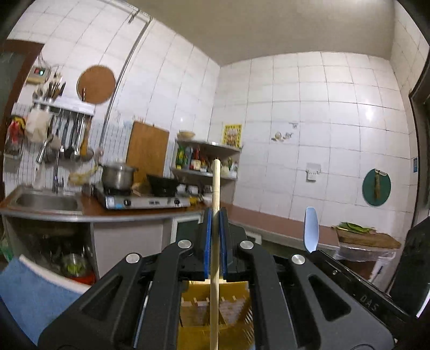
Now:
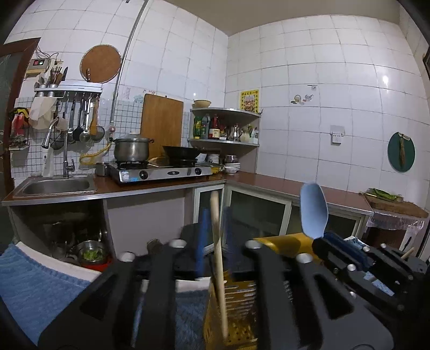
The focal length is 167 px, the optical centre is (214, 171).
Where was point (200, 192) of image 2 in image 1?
[178, 222]
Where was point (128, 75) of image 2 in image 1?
[120, 100]
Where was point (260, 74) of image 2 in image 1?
[245, 109]
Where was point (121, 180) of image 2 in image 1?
[107, 206]
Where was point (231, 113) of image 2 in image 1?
[213, 147]
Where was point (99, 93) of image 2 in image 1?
[92, 116]
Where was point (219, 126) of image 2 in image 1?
[201, 158]
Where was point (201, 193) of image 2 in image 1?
[179, 223]
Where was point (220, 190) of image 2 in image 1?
[197, 221]
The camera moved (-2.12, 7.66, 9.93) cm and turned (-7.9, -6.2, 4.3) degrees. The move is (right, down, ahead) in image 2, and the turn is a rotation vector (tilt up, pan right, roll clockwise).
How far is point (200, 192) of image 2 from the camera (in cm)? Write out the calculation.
In image 1: (178, 222)
Lens distortion: small
With the camera's turn undone = (178, 222) rotated by (7.9, 6.2, -4.3) degrees = (200, 199)
Shift in y = 199 - 192 = 7 px, too small to triangulate
Estimated depth ≈ 115.5 cm
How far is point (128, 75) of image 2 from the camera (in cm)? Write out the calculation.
In image 1: (120, 100)
Lens distortion: too large to triangulate
Estimated depth ≈ 111.0 cm
